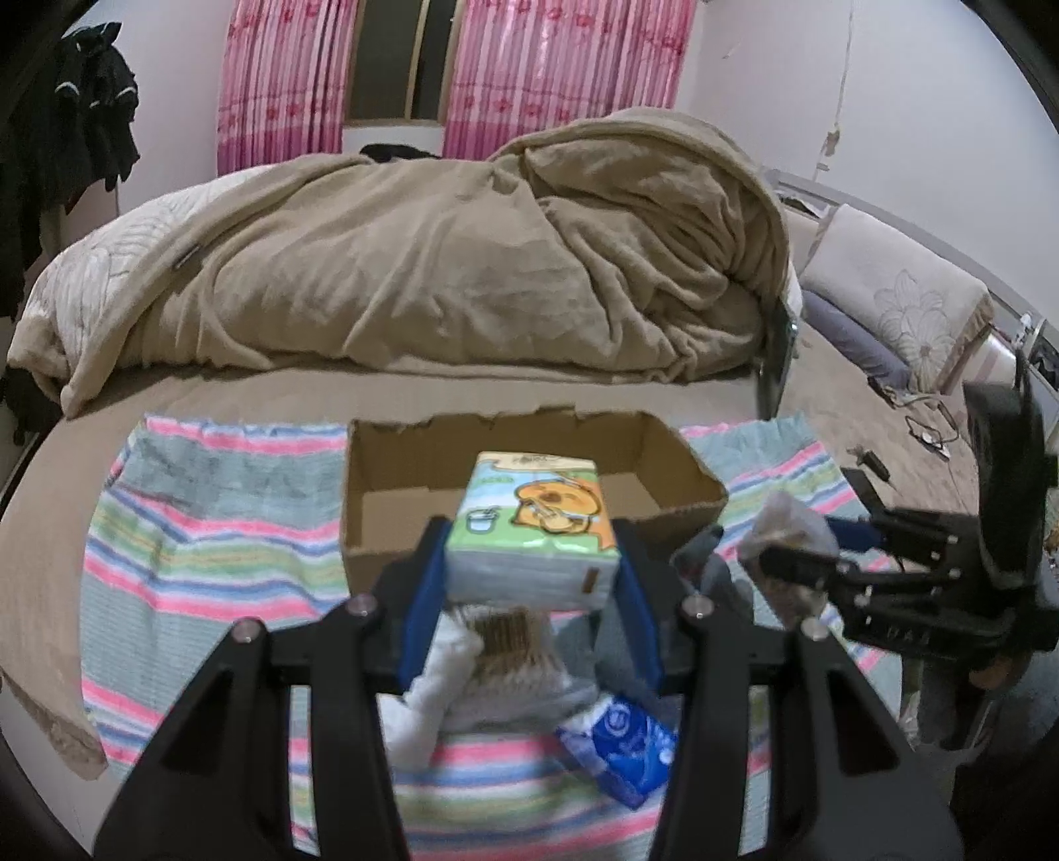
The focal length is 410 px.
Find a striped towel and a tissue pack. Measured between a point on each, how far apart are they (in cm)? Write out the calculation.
Striped towel: pixel (215, 524), depth ≈ 26.1 cm
Tissue pack: pixel (531, 539), depth ≈ 9.9 cm
Difference in the image plane ≈ 26.9 cm
Depth difference = 26.1 - 9.9 = 16.2 cm
Straight-line distance = √(difference in the image plane² + depth difference²) = √(26.9² + 16.2²) = 31.4 cm
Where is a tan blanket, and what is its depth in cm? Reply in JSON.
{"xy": [623, 246], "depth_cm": 48.8}
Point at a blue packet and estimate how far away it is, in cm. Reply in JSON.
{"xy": [612, 740], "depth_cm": 17.3}
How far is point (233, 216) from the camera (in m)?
0.382
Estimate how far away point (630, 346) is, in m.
0.525
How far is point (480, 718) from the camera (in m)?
0.177
